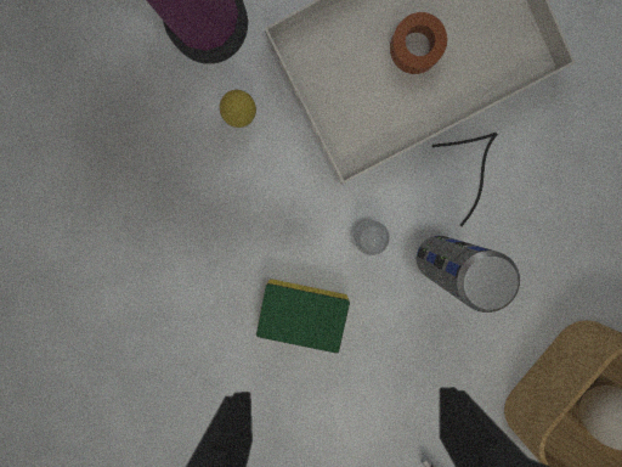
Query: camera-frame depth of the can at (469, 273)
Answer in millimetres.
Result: 310 mm
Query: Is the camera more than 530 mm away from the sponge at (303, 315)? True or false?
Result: False
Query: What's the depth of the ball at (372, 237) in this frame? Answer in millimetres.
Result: 403 mm
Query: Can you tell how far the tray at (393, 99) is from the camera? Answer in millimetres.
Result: 424 mm
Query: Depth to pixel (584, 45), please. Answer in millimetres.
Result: 420 mm
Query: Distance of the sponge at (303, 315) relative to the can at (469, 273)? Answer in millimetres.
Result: 188 mm
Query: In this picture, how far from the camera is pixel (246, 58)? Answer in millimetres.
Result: 424 mm
